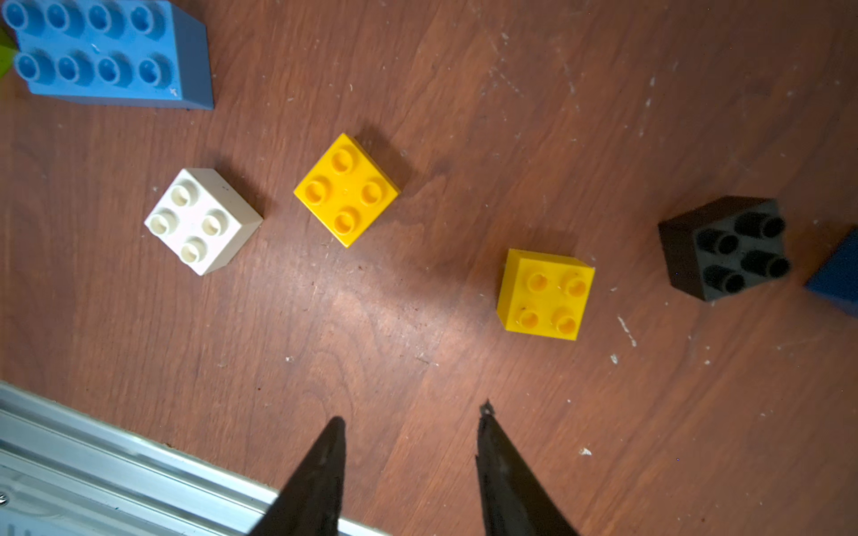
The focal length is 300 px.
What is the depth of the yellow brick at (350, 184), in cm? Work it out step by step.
Physical size ≈ 3.1 cm
Edge pixels: (318, 217), (373, 161)
Size in pixels = sqrt((373 - 318)^2 + (217 - 161)^2) = 78 px
Depth = focal length * physical size / size in pixels = 300 * 3.1 / 78 = 11.9 cm
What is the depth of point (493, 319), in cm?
15.2
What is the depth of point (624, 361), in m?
0.155
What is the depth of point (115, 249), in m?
0.151
